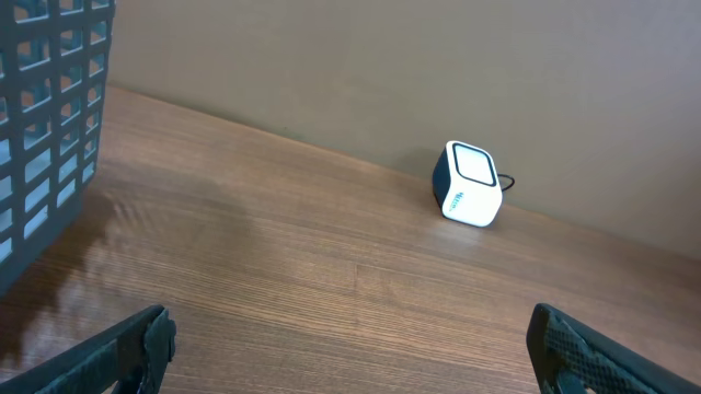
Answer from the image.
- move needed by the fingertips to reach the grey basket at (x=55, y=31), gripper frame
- 171 mm left, 69 mm up, 155 mm forward
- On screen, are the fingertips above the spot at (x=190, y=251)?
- no
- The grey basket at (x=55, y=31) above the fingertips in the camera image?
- yes
